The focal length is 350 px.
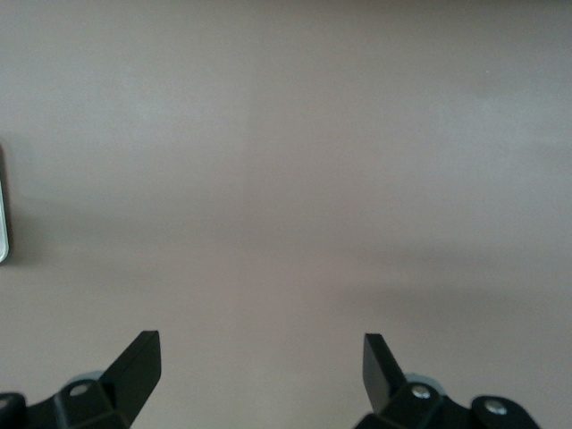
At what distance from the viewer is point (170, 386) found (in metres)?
0.61

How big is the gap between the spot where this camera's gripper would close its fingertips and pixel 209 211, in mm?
418

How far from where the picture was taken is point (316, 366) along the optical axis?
1.962ft

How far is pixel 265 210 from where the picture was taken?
55.8 cm

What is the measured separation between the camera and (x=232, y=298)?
1.908 feet

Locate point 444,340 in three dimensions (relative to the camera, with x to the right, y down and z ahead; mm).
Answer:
(267, 212, 586)

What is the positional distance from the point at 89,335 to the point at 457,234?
0.65m

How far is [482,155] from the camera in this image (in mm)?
538

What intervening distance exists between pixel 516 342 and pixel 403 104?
446mm

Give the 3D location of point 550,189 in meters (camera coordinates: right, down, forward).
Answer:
(0.416, -0.041, 0.544)

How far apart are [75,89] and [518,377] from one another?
876 mm

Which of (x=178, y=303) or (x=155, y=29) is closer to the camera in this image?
(x=155, y=29)

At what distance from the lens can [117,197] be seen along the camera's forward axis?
1.835 ft

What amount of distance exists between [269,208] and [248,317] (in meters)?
0.19

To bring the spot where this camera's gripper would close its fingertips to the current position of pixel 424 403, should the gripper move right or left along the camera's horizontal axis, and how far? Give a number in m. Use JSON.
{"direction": "right", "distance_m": 0.050}

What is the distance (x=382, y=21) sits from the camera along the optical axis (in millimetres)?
511

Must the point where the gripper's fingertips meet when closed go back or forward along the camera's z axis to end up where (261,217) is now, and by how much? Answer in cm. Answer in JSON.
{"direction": "forward", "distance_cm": 39.6}

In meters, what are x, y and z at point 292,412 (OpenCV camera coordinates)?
(0.008, 0.351, 0.612)

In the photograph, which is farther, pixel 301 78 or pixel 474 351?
pixel 474 351

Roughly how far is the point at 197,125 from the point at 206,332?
0.34m

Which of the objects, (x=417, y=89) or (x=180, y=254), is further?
(x=180, y=254)

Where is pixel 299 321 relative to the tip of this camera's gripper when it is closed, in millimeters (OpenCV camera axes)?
(30, 119, 422)

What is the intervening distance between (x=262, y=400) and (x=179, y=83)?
0.55 metres

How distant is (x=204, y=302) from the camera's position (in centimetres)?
58.4

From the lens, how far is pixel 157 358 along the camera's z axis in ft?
0.50
